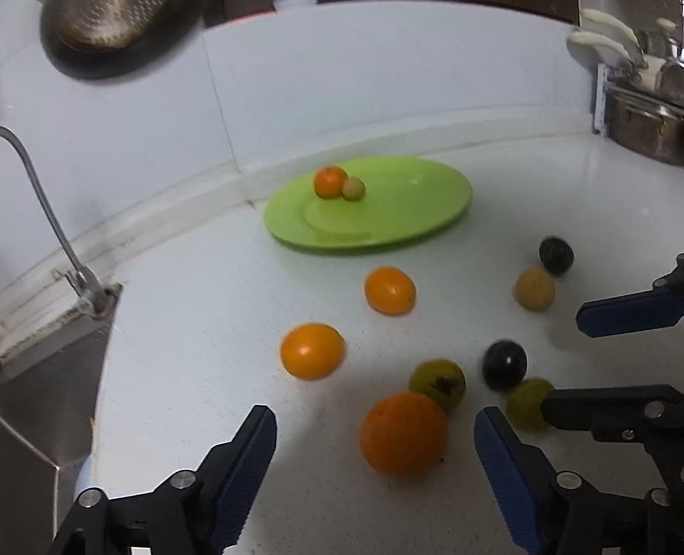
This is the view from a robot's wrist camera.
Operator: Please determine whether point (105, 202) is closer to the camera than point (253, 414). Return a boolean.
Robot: false
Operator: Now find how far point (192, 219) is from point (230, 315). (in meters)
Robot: 0.224
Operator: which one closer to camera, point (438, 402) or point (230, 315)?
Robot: point (438, 402)
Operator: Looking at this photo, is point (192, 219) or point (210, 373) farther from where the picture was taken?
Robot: point (192, 219)
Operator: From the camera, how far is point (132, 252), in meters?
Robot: 0.417
